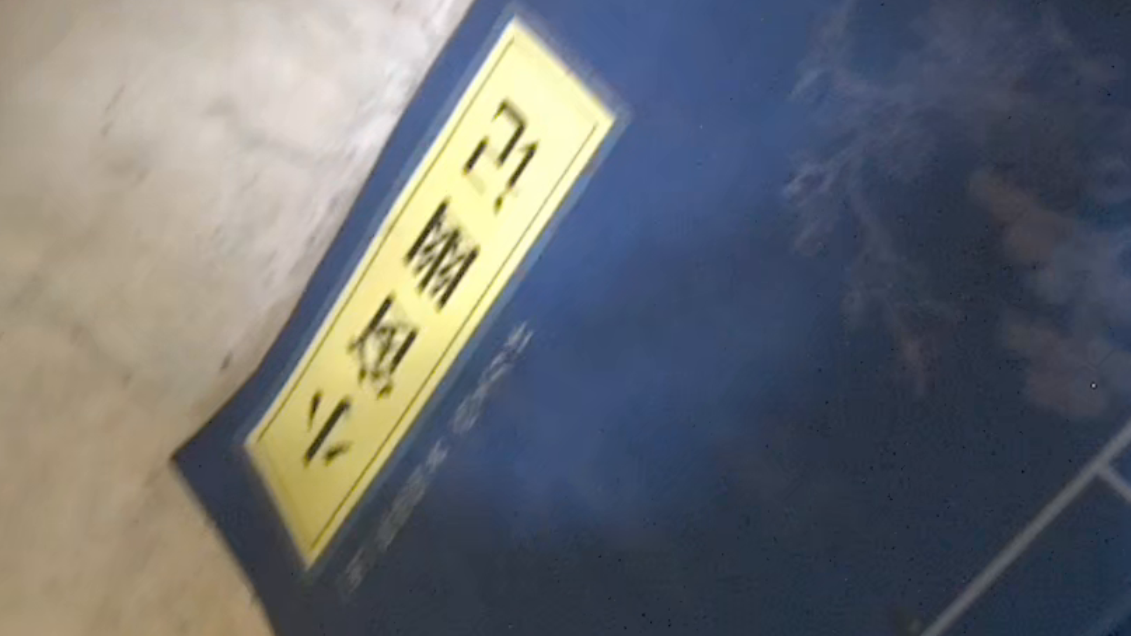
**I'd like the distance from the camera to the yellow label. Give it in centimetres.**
About 14.3cm

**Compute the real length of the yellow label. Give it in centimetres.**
About 8.6cm

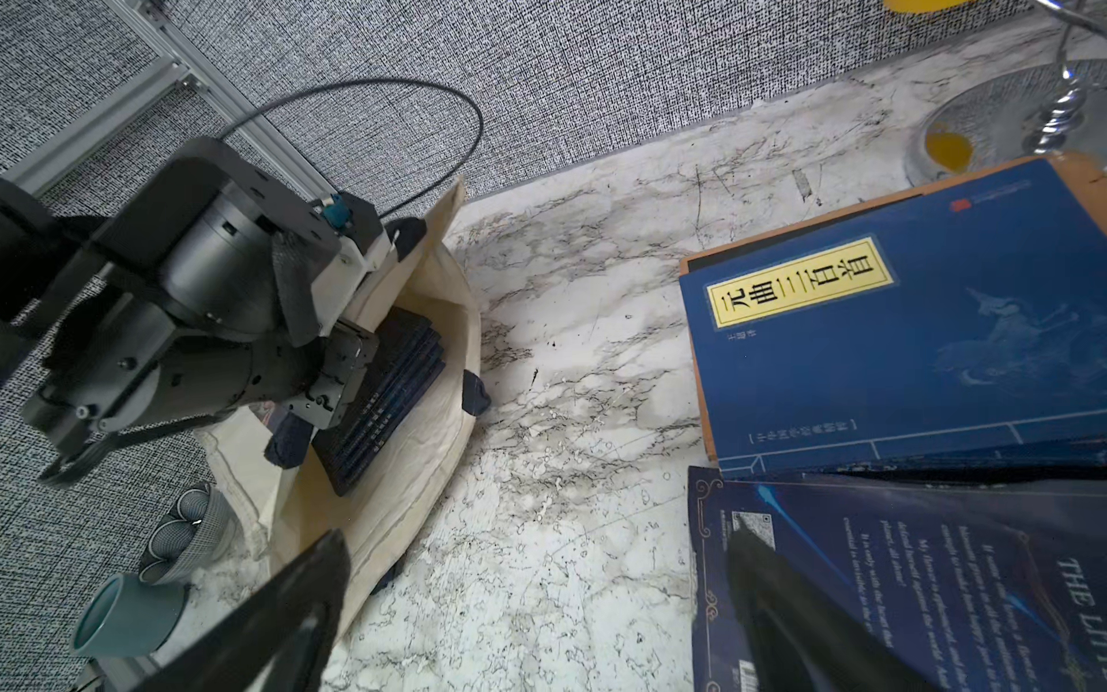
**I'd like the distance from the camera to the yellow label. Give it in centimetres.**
About 22.8cm

